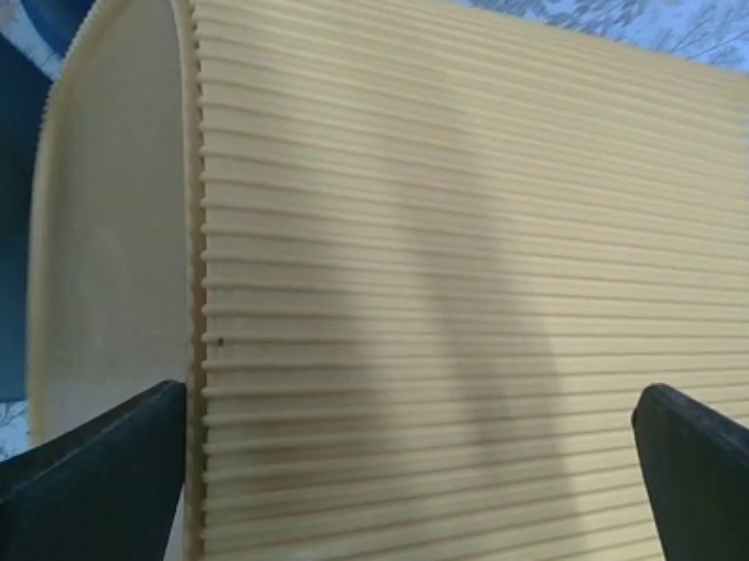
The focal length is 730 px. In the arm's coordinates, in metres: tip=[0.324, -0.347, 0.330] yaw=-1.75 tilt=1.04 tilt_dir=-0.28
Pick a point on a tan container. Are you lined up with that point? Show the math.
Tan container: pixel (417, 231)
Spot straight below the gripper: (411, 399)
Offset right in the image ≈ 0.000 m
Offset up in the image ≈ 0.038 m
Image right, in the arm's axes = (cos(yaw), sin(yaw)) = (cos(-1.75), sin(-1.75)) = (-0.178, -0.984)
Image up, in the arm's axes = (-sin(yaw), cos(yaw)) = (0.984, -0.178)
Move = offset right * image right + offset up * image up = 0.000 * (-0.178, -0.984) + 0.038 * (0.984, -0.178) = (0.037, -0.007) m
New position = tip + move = (0.324, -0.347) + (0.037, -0.007) = (0.361, -0.354) m
Length of the move = sqrt(0.037^2 + (-0.007)^2) = 0.038 m
Lined up (within 0.02 m)? 0.038 >= 0.02, so no
